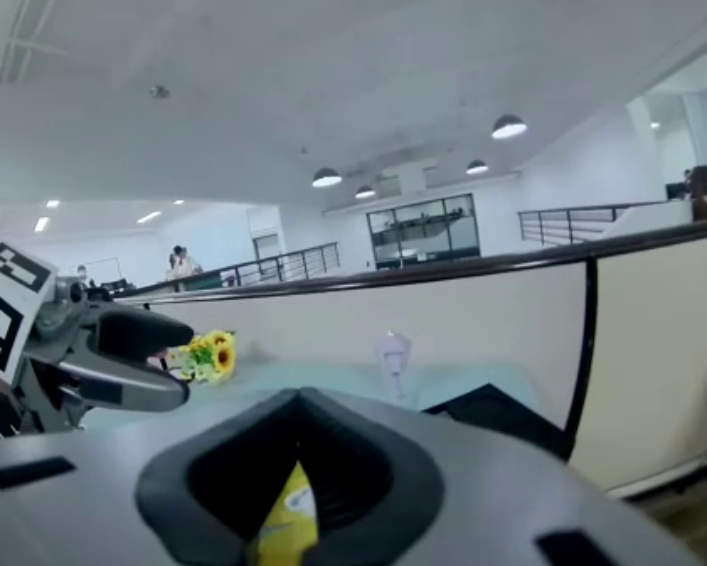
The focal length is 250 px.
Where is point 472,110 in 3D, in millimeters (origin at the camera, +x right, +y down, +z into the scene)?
(2700, -3576, 4673)

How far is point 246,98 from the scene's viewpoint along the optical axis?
2952mm

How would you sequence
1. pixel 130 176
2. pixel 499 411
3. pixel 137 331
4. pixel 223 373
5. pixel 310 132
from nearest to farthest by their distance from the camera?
pixel 137 331, pixel 499 411, pixel 223 373, pixel 130 176, pixel 310 132

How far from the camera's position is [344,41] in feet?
7.92

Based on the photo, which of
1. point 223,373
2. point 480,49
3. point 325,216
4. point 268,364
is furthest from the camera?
point 325,216

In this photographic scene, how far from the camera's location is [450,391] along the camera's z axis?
24.53 inches

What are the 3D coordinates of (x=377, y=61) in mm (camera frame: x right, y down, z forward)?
(493, -3127, 2921)

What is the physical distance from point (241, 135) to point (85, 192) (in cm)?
288.0

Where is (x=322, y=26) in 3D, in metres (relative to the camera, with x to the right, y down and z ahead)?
(-0.208, -2.932, 2.087)

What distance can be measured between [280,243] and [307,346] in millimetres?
5429

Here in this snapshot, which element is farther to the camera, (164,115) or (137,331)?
(164,115)

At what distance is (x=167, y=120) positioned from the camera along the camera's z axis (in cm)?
253.7

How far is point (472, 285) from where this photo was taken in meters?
0.68

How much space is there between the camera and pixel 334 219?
24.125ft

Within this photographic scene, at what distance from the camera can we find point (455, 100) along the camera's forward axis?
13.882ft

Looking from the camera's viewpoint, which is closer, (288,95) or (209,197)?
(288,95)

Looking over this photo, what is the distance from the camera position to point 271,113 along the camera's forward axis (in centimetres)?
353.4

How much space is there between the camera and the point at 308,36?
2.19m

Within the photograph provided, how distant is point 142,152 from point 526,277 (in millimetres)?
4094

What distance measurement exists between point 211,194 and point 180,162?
81.7cm

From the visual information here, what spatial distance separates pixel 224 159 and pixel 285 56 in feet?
6.94

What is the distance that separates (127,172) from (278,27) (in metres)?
2.65

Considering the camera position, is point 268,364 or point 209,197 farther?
point 209,197
